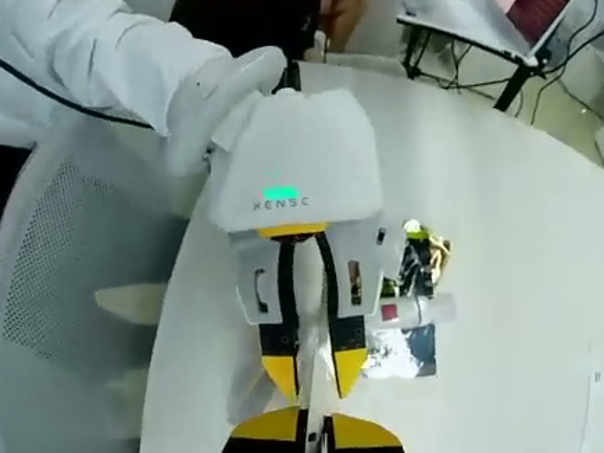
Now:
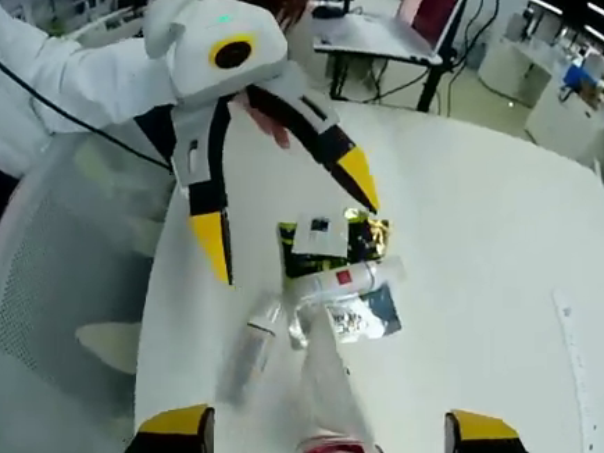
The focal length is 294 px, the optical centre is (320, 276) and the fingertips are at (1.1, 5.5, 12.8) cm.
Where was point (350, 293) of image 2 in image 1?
[392, 328]
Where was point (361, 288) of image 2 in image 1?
[405, 324]
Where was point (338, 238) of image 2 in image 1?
[391, 254]
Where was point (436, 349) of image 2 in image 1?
[465, 399]
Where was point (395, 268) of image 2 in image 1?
[445, 307]
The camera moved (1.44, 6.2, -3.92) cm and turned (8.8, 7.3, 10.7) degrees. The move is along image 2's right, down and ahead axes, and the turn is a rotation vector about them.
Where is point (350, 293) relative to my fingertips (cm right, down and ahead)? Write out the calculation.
Same point in image 1: (392, 328)
Lens distortion: small
Corrected for the turn = (392, 328) rotated by (-8.8, -7.3, -10.7) degrees = (368, 363)
Shift in y = 363 - 293 = 70 px
Pixels from centre = 363 - 276 = 87 px
Depth = (focal length × move down - pixels from centre × move ahead) / shift = (294 × 6.2 - 87 × (-3.92)) / 70 = (1822.8 - (-341.04)) / 70 = 2163.84 / 70 = 30.9 cm
Right of the camera = (x - centre x) × depth / focal length = (350 - 320) × 30.9 / 294 = 3.2 cm
Down from the camera = (y - centre y) × depth / focal length = (293 - 276) × 30.9 / 294 = 1.8 cm
Offset = (right, down, depth) - fingertips = (3.2, 1.8, 30.9) - (1.1, 5.5, 12.8) = (2.1, -3.7, 18.1) cm
Would closing now pinch that exact spot? no
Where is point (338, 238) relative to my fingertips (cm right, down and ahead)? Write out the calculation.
Same point in image 1: (391, 254)
Lens distortion: small
Corrected for the turn = (391, 254) rotated by (-8.8, -7.3, -10.7) degrees = (351, 290)
Shift in y = 290 - 238 = 52 px
Pixels from centre = 290 - 276 = 14 px
Depth = (focal length × move down - pixels from centre × move ahead) / shift = (294 × 6.2 - 14 × (-3.92)) / 52 = (1822.8 - (-54.88)) / 52 = 1877.68 / 52 = 36.1 cm
Right of the camera ≈ 2.1 cm
Down from the camera ≈ -4.8 cm
Offset = (right, down, depth) - fingertips = (2.1, -4.8, 36.1) - (1.1, 5.5, 12.8) = (1.0, -10.3, 23.3) cm
Would closing now pinch that exact spot? no
